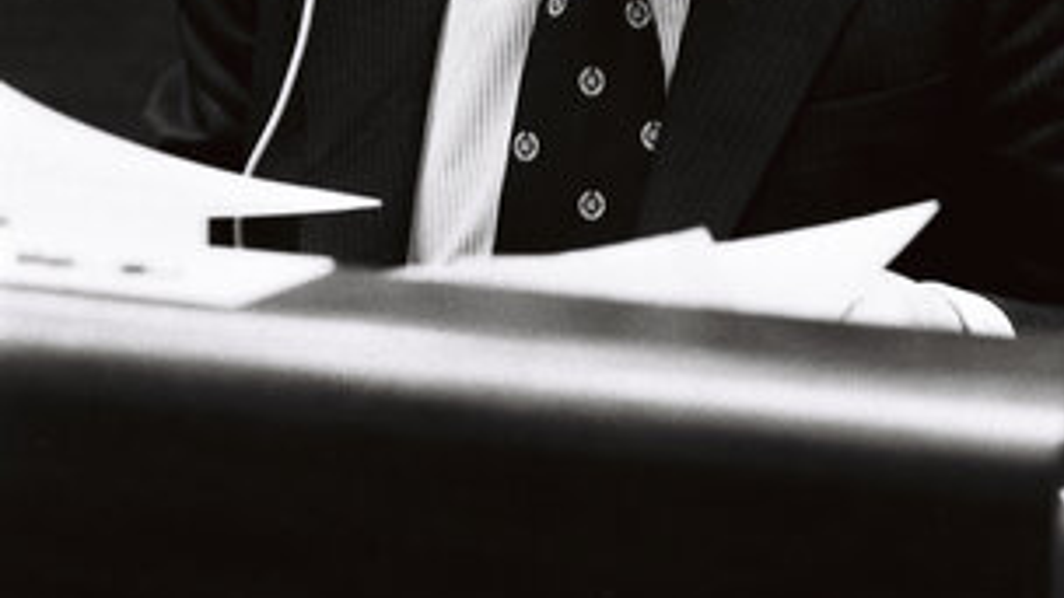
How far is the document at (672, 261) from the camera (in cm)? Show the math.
Opposite edges: (404, 279), (933, 220)
True size ~ 16.8 cm
Apparent size = sqrt((933 - 404)**2 + (279 - 220)**2) = 532 px
Focal length ~ 5340 px
Depth = focal length * true size / apparent size = 5340 * 16.8 / 532 = 168.6 cm
